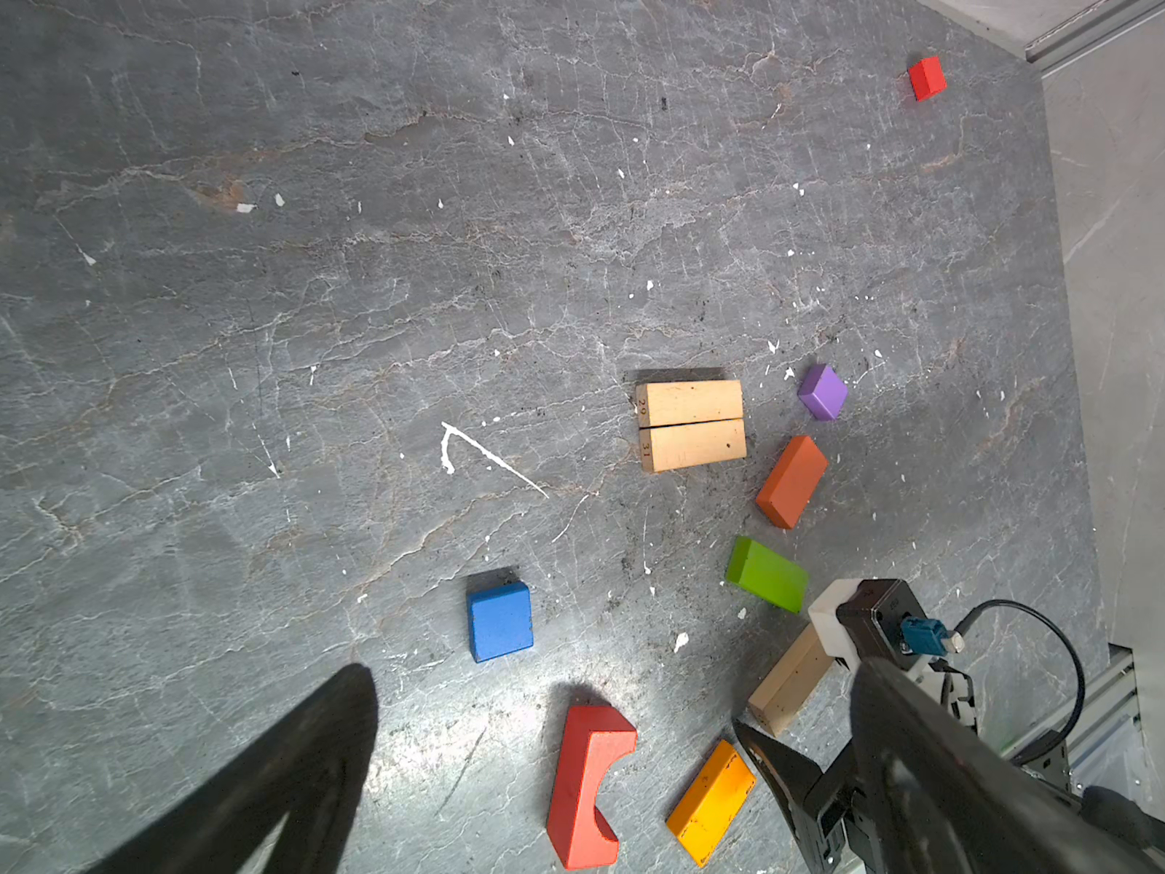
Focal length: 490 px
<question>Sorting the purple cube at (822, 392) and the blue cube at (502, 611) by pixel row counted from the top, smallest first, which ends up first in the list: the blue cube at (502, 611) or the purple cube at (822, 392)?</question>
<answer>the purple cube</answer>
<question>To close the gap between the orange block at (793, 481) and the blue cube at (502, 611) by moving only the blue cube at (502, 611), which way should the arm slide it in the image, right or left?</question>
<answer>right</answer>
<question>Scanning the image like a line of English text, which would you come to first, the purple cube at (822, 392) or the blue cube at (502, 611)?</question>
<answer>the blue cube</answer>
<question>Which way must the camera pan, right or left, for the purple cube at (822, 392) to leave the frame without ever passing the middle?</question>
<answer>left</answer>
